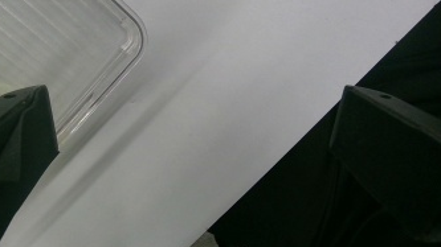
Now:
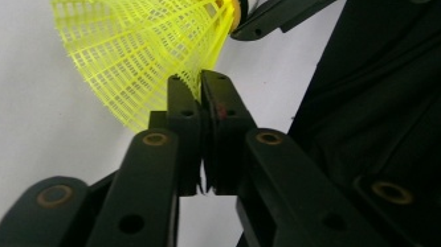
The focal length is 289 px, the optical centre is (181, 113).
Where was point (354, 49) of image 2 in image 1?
[434, 33]
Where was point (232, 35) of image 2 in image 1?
moved
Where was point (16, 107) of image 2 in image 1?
out of view
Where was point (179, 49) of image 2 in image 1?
out of view
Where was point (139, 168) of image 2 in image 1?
on the gripper
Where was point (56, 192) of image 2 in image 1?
on the gripper
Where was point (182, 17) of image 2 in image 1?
out of view
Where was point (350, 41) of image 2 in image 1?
[434, 25]
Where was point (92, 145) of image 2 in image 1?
out of view
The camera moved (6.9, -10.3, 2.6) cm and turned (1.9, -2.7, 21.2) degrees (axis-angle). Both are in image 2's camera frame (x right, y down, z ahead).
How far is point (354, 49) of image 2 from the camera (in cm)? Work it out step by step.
In image 1: (434, 33)
Lens distortion: small
Corrected for the turn = (434, 33) rotated by (-1.9, 2.7, -21.2) degrees = (409, -50)
Parallax in y = -50 - 49 = -99 px
Pixels from centre = -50 - 113 = -163 px
Depth = (focal length · move down - pixels from centre · move ahead) / parallax = (289 · (-10.3) - (-163) · 2.6) / (-99) = (-2976.7 - (-423.8)) / (-99) = -2552.9 / (-99) = 25.8 cm
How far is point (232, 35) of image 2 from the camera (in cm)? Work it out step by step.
In image 1: it moved, so can't triangulate
Depth by eye ≈ 12.6 cm
